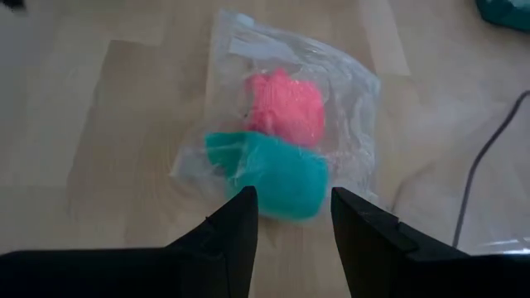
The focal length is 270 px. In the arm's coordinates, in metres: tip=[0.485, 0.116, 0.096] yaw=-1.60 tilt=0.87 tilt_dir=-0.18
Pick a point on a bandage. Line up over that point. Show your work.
Bandage: at (286, 106)
Spot straight below the gripper: (259, 239)
Error right in the image ≈ 0.009 m
Error up in the image ≈ 0.078 m
Image right, in the arm's axes = (cos(yaw), sin(yaw)) = (cos(-1.60), sin(-1.60)) = (-0.029, -1.000)
Image up, in the arm's axes = (-sin(yaw), cos(yaw)) = (1.000, -0.029)
Move = error right × image right + error up × image up = 0.009 × (-0.029, -1.000) + 0.078 × (1.000, -0.029) = (0.078, -0.011) m
New position = tip + move = (0.485, 0.116) + (0.078, -0.011) = (0.563, 0.105) m
Distance to move = √(0.078² + (-0.011)²) = 0.079 m
Already lined up (within 0.02 m)? 0.079 ≥ 0.02, so no
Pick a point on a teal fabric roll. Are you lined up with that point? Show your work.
Teal fabric roll: at (281, 178)
Spot straight below the gripper: (259, 239)
Error right in the image ≈ 0.004 m
Error up in the image ≈ 0.025 m
Image right, in the arm's axes = (cos(yaw), sin(yaw)) = (cos(-1.60), sin(-1.60)) = (-0.029, -1.000)
Image up, in the arm's axes = (-sin(yaw), cos(yaw)) = (1.000, -0.029)
Move = error right × image right + error up × image up = 0.004 × (-0.029, -1.000) + 0.025 × (1.000, -0.029) = (0.025, -0.005) m
New position = tip + move = (0.485, 0.116) + (0.025, -0.005) = (0.510, 0.111) m
Distance to move = √(0.025² + (-0.005)²) = 0.025 m
Lined up (within 0.02 m)? 0.025 ≥ 0.02, so no
